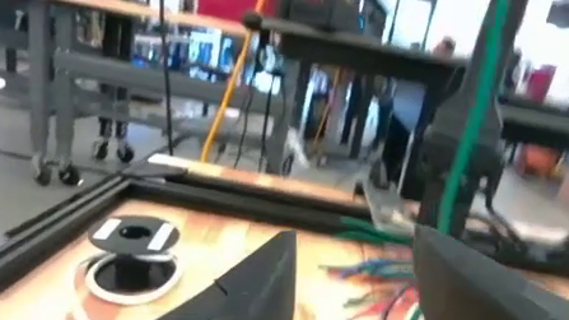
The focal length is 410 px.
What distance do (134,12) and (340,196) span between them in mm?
1762

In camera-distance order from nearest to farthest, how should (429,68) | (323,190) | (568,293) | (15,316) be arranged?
1. (15,316)
2. (568,293)
3. (323,190)
4. (429,68)

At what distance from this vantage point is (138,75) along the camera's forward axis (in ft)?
6.872

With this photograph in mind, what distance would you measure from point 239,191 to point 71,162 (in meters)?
2.168

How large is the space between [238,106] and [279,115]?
0.197m

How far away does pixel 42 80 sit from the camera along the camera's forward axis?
6.994 ft

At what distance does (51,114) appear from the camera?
223.8 cm

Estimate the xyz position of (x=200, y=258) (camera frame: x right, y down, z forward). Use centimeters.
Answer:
(-7.6, 8.9, 37.8)

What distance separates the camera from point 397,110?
114.4 cm

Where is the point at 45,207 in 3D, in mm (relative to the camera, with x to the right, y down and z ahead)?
(-1119, 224, 2000)

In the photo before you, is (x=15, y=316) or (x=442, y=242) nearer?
(x=442, y=242)

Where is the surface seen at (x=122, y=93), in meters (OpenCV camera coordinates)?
(-0.951, -0.389, 2.527)

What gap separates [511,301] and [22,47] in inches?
131.69

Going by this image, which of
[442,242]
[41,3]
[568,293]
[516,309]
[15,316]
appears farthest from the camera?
[41,3]

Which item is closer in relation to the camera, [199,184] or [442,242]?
[442,242]

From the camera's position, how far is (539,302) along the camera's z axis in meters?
0.062

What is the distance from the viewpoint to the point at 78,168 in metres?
2.509

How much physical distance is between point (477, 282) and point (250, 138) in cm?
205.5

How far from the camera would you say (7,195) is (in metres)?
2.053

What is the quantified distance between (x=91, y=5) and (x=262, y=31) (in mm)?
1515

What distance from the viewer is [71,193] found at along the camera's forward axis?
220.4 cm

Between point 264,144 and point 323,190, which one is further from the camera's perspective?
point 264,144

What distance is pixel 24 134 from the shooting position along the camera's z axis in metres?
2.965
